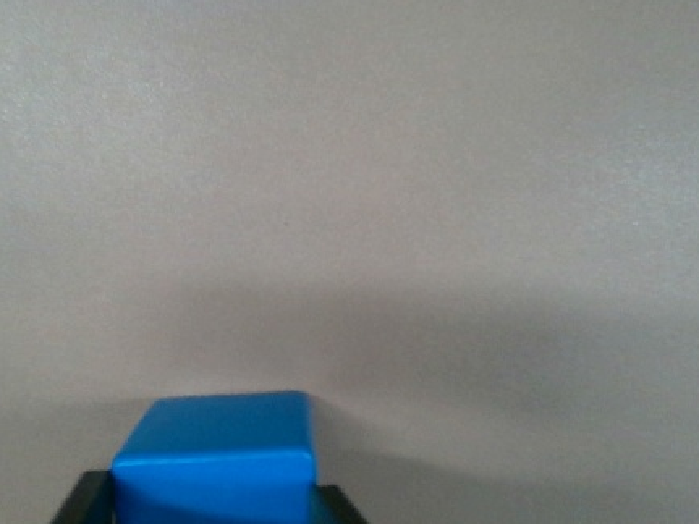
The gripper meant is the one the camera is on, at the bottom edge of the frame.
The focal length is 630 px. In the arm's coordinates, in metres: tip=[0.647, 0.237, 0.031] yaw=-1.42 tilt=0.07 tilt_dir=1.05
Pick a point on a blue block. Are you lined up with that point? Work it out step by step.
Blue block: at (217, 498)
Going straight down, the gripper lands at: (220, 508)
Gap right in the image ≈ 0.002 m
Gap up in the image ≈ 0.010 m
Image right, in the arm's axes = (cos(yaw), sin(yaw)) = (cos(-1.42), sin(-1.42)) = (0.150, -0.989)
Image up, in the arm's axes = (-sin(yaw), cos(yaw)) = (0.989, 0.150)
Move = gap right × image right + gap up × image up = 0.002 × (0.150, -0.989) + 0.010 × (0.989, 0.150) = (0.010, 0.000) m
Goal = tip + move = (0.647, 0.237) + (0.010, 0.000) = (0.657, 0.237) m
Length of the move = √(0.010² + 0.000²) = 0.010 m
Lined up (within 0.02 m)? 0.010 < 0.02, so yes
